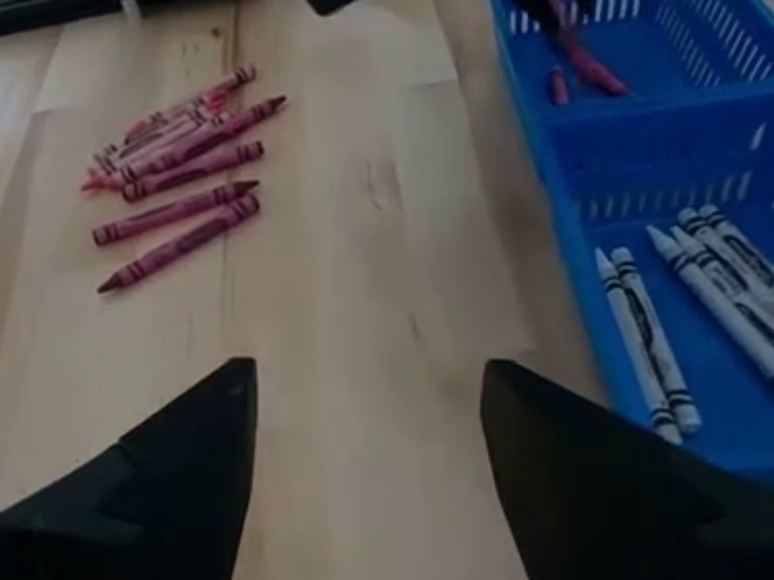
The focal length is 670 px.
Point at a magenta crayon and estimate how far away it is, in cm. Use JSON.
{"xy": [239, 210], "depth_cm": 34.6}
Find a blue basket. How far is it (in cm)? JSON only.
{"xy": [772, 154], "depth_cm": 27.5}
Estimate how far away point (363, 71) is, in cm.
41.3
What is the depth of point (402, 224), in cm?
32.6
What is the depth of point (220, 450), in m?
0.08
